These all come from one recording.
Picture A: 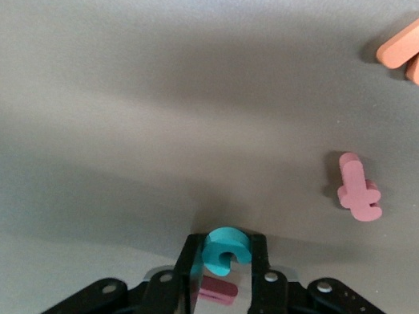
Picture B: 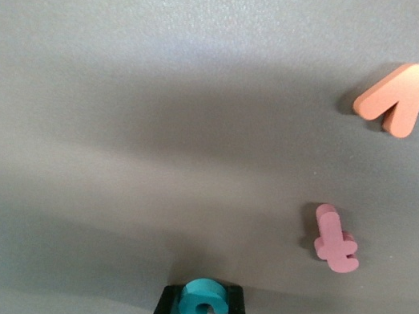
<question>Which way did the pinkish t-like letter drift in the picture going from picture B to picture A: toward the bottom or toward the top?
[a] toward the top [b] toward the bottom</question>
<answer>[a] toward the top</answer>
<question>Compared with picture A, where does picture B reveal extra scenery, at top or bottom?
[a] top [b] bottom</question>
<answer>[a] top</answer>
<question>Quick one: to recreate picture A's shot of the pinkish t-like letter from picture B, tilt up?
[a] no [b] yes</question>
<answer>[a] no</answer>
